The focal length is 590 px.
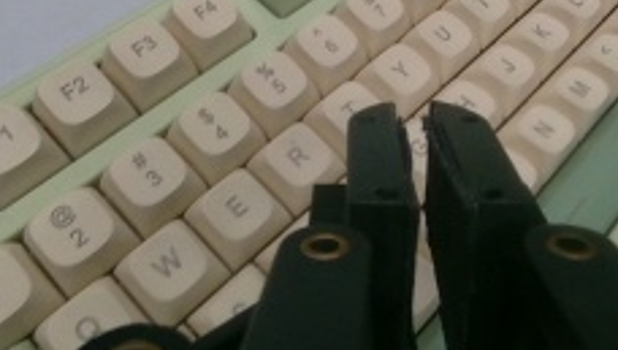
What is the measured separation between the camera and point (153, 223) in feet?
0.44

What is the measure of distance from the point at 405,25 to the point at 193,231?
0.08 m

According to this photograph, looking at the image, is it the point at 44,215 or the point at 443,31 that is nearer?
the point at 44,215

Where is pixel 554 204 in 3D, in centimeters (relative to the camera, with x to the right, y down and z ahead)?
(6.0, 0.7, 14.0)

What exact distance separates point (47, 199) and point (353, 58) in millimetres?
81

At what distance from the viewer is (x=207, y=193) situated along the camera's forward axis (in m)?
0.14

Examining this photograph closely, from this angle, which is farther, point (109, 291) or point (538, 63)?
point (538, 63)

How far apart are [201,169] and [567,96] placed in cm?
9.9

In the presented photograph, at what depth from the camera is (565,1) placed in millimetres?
172

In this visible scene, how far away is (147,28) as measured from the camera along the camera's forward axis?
14.8 centimetres

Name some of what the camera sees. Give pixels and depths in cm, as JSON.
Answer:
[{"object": "letter keys", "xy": [237, 207], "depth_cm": 13.5}]

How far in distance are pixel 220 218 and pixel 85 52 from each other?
57mm

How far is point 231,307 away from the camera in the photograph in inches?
4.96

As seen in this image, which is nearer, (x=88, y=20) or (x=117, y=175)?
(x=117, y=175)

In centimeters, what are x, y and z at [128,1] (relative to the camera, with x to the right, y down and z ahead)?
(-6.3, -6.1, 20.5)

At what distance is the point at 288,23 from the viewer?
165mm

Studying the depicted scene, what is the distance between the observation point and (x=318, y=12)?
16.7cm

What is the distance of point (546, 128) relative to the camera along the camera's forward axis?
0.15 meters
